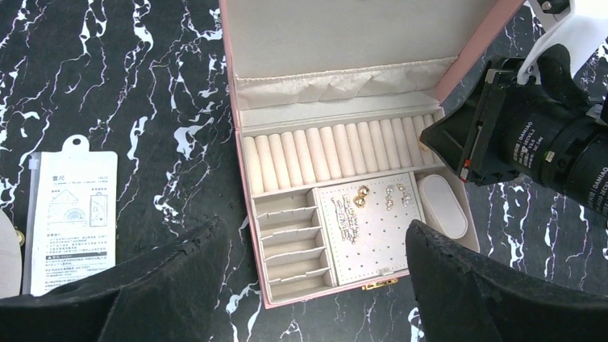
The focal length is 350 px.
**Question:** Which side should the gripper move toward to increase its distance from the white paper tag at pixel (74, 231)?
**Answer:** Right.

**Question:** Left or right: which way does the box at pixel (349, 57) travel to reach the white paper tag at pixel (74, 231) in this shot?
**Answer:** Left.

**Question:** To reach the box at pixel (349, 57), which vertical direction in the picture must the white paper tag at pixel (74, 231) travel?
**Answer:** Up.

